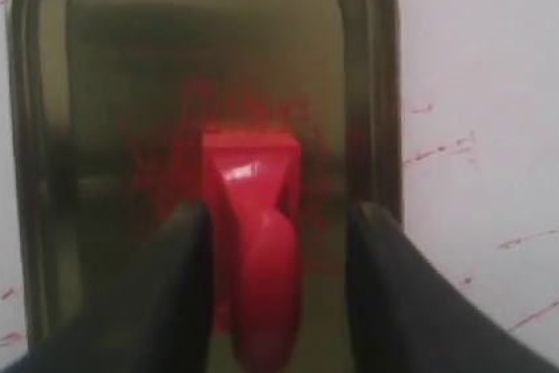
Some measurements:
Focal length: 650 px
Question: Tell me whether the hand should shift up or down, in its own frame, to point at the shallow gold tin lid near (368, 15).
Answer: up

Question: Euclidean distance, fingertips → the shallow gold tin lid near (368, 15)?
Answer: approximately 7.1 centimeters

